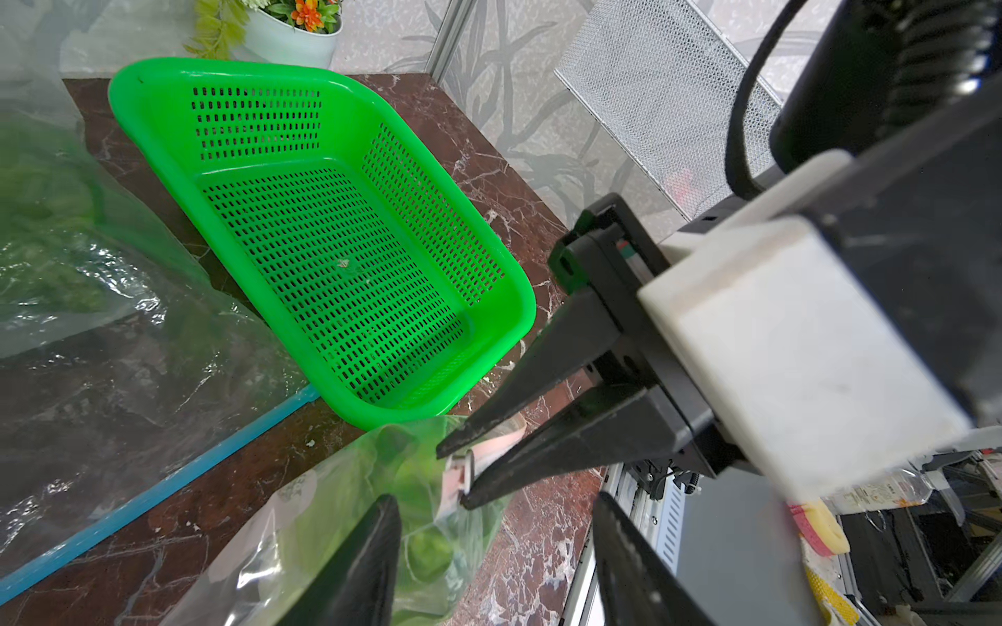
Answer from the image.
<question>Hey, how wide's the green basket?</question>
<answer>37.9cm</answer>
<question>Please report the distance between the lens and the green basket.</question>
<answer>33.7cm</answer>
